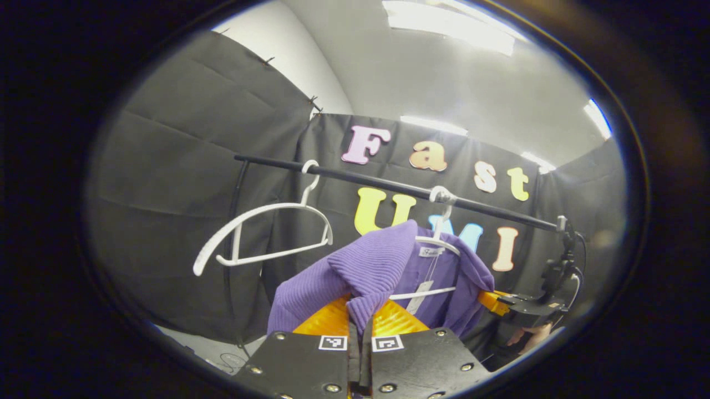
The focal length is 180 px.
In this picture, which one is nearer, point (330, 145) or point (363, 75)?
point (330, 145)

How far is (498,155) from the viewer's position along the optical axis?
0.967m

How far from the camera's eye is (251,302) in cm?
78.7

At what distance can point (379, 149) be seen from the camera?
3.660 ft

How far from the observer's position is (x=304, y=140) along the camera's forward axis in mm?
1140

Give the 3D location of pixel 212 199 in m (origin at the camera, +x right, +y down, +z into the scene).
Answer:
(-0.704, -0.013, 0.659)

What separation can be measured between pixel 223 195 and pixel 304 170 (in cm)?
69.5

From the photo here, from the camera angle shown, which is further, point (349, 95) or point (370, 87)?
point (349, 95)

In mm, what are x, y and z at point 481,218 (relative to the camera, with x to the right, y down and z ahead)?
(748, 116, 861)

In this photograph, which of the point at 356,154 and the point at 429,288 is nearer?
the point at 429,288

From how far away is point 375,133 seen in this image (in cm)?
114.0

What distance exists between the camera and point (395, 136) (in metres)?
1.129

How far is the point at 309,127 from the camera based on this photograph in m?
1.198

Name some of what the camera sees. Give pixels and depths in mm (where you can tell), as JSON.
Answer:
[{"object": "empty white hanger", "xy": [260, 233]}, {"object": "purple sweater", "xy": [369, 271], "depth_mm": 133}, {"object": "black rail", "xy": [388, 183], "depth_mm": 297}]

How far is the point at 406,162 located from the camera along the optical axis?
3.506 feet

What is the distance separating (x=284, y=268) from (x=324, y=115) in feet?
4.232

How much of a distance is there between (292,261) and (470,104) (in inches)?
116.26

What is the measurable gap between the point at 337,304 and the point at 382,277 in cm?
4.3
